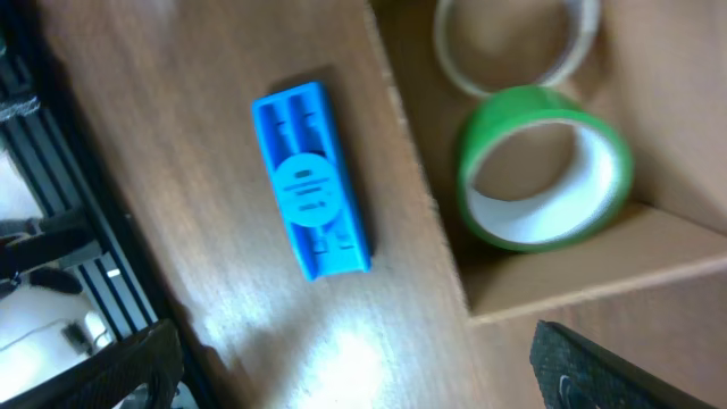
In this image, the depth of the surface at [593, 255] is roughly 20.6 centimetres.
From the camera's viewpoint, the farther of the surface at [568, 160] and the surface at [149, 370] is the surface at [568, 160].
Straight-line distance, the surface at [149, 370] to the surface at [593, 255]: 21.8 centimetres.
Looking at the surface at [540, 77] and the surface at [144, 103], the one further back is the surface at [144, 103].
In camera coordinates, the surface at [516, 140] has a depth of 25.8 centimetres.
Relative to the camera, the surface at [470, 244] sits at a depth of 27.9 centimetres.
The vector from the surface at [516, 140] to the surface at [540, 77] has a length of 4.3 centimetres.
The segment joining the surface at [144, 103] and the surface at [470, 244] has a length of 28.8 centimetres.
